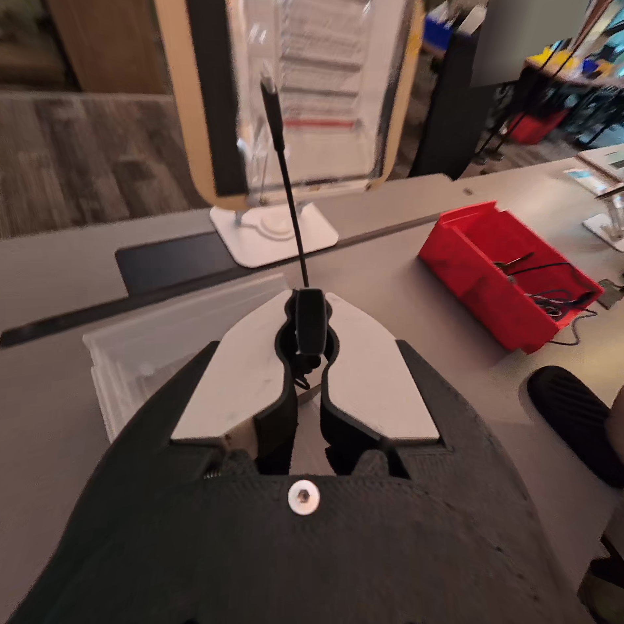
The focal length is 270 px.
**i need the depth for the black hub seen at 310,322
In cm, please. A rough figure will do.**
About 9 cm.

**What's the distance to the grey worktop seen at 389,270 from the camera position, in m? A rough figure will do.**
Looks like 0.55 m.

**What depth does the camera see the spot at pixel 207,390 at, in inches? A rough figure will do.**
Looks like 3 in.

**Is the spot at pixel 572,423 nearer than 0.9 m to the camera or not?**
Yes

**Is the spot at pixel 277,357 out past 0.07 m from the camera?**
Yes

